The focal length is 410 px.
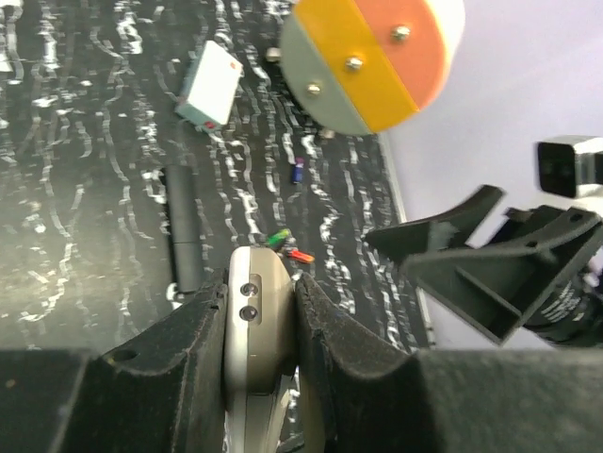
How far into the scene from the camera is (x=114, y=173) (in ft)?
1.396

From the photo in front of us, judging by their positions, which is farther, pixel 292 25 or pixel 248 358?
pixel 292 25

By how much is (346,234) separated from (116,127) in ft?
1.323

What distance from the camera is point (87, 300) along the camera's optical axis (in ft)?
1.224

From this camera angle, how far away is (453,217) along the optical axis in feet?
1.093

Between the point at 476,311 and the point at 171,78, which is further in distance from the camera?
the point at 171,78

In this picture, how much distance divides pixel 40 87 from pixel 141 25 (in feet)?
0.555

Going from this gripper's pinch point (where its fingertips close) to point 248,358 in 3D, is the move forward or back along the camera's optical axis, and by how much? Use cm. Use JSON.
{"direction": "back", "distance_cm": 3.8}

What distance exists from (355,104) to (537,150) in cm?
34.7

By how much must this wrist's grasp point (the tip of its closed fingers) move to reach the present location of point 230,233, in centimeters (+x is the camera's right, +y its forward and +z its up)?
(-7.8, 37.2, 1.0)

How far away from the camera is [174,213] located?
0.458 metres

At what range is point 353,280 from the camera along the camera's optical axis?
685 mm

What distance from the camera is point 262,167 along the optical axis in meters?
0.595

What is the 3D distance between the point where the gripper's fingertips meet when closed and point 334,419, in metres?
0.093

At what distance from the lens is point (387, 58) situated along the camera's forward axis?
1.878ft

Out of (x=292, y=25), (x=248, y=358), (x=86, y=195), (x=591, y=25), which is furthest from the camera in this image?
(x=591, y=25)

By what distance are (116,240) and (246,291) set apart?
337 mm

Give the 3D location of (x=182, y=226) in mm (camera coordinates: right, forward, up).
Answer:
(-137, 459, -1)

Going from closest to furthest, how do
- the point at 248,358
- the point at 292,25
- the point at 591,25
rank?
the point at 248,358, the point at 292,25, the point at 591,25

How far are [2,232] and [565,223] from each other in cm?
43.1

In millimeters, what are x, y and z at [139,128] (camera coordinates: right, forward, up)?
(-188, 462, 114)

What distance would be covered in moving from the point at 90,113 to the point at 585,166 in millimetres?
448

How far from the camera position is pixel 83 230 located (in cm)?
38.6

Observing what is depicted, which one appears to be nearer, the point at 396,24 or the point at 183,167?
the point at 183,167

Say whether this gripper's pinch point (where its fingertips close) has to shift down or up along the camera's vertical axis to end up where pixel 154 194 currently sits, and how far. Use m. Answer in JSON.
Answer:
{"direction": "up", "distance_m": 0.055}

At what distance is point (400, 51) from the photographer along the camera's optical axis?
0.561 meters

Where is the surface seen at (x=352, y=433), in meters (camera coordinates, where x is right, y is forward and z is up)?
(0.007, 0.057, -0.029)
